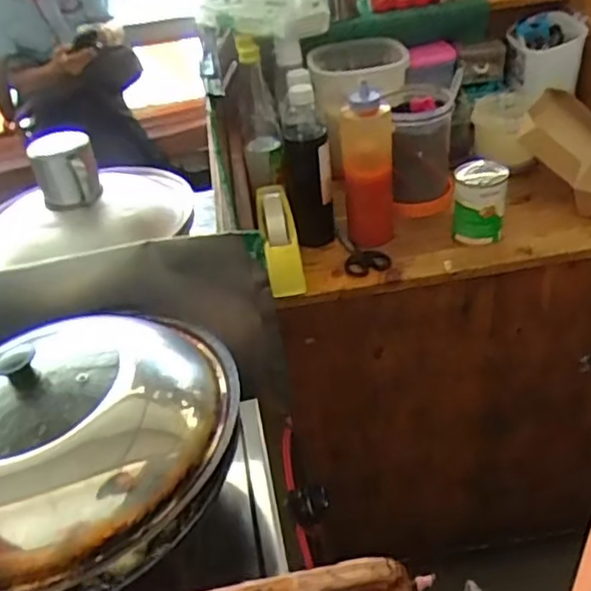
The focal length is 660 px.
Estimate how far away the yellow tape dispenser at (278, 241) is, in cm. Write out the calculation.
Edge pixels: (269, 185), (290, 296)
True span ~ 16.4 cm
Span in pixels = sqrt((290 - 269)**2 + (296 - 185)**2) = 113 px
Depth = focal length * true span / span in pixels = 660 * 16.4 / 113 = 95.8 cm
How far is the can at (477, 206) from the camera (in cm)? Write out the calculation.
Edge pixels: (482, 158), (479, 245)
True span ~ 12.5 cm
Span in pixels = sqrt((482 - 479)**2 + (245 - 158)**2) = 87 px
Depth = focal length * true span / span in pixels = 660 * 12.5 / 87 = 94.8 cm
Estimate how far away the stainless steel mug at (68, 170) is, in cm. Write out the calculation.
Edge pixels: (53, 131), (76, 208)
True span ~ 10.6 cm
Span in pixels = sqrt((76 - 53)**2 + (208 - 131)**2) = 80 px
Depth = focal length * true span / span in pixels = 660 * 10.6 / 80 = 87.5 cm
